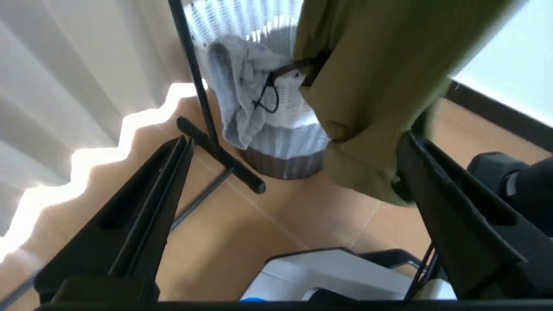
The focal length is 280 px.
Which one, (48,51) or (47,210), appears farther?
(47,210)

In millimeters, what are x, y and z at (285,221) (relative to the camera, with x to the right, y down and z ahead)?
(37, 197, 820)

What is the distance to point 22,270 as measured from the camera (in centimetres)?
74.2

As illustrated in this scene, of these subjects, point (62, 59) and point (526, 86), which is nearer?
point (62, 59)

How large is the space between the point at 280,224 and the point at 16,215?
29.40 inches

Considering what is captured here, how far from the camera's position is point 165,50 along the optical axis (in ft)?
2.836

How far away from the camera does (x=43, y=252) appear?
766 mm

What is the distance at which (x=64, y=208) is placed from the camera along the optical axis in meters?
0.829

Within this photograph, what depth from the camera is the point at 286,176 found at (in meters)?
0.865

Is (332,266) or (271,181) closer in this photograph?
(332,266)

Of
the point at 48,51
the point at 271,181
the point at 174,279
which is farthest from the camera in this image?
the point at 271,181

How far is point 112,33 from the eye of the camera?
70.9 centimetres

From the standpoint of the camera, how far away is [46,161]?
763mm

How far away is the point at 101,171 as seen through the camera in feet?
2.933

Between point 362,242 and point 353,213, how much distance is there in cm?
8.4

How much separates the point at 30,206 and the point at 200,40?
2.289 ft

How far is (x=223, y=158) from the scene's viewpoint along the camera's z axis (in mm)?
908

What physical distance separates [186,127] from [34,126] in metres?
0.405

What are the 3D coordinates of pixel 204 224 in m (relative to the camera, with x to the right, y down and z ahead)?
(-0.197, 0.202, 0.808)

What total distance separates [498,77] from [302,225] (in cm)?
81.6

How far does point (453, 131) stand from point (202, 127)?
0.874m

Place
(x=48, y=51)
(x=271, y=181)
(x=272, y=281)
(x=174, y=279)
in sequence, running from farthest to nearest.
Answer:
1. (x=271, y=181)
2. (x=174, y=279)
3. (x=48, y=51)
4. (x=272, y=281)

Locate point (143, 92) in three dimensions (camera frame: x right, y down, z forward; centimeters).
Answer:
(-41.0, -19.8, 89.4)
